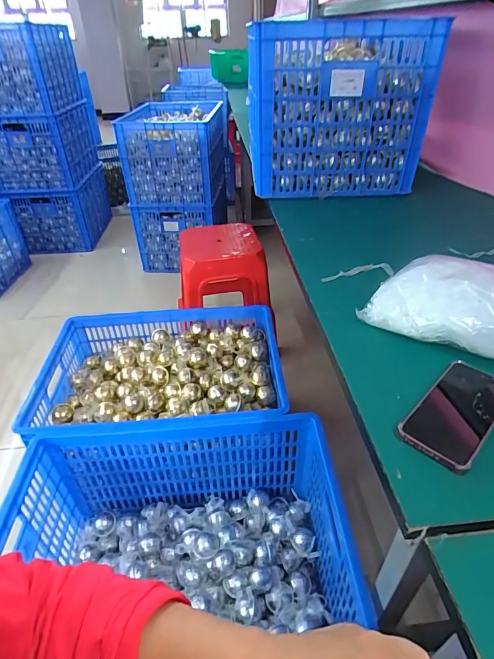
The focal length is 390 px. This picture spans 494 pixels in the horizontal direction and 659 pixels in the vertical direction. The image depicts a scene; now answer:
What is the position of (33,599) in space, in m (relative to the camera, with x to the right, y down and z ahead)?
(-0.145, 0.183, 0.265)

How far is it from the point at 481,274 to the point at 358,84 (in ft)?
2.531

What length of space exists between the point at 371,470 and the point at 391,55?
127.3cm

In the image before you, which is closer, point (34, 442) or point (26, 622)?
point (26, 622)

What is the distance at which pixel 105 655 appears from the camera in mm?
246

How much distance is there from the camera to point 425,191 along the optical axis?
1290mm

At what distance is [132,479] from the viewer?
1.031 metres

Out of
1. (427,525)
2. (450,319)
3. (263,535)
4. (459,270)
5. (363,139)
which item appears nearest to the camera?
(427,525)

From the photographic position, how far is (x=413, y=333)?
0.596 meters

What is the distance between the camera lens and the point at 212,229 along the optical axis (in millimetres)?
1745

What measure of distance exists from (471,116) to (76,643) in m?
1.786

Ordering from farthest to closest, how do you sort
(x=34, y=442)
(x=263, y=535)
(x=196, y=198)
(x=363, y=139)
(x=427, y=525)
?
(x=196, y=198) > (x=363, y=139) > (x=263, y=535) > (x=34, y=442) > (x=427, y=525)

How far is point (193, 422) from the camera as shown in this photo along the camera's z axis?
92.7 cm

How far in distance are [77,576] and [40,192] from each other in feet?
9.027

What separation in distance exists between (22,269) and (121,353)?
1.726 m

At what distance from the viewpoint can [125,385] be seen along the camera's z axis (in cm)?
113.2

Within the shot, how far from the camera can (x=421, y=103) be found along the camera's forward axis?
43.83 inches

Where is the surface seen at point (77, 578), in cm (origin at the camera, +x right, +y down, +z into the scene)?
(-12.3, 18.1, 28.3)

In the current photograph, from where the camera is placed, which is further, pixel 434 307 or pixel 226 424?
pixel 226 424

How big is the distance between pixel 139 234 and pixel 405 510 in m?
2.311

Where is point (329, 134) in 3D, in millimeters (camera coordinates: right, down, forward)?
(240, -570, 1139)

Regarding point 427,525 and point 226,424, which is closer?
point 427,525

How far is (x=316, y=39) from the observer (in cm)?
112.4
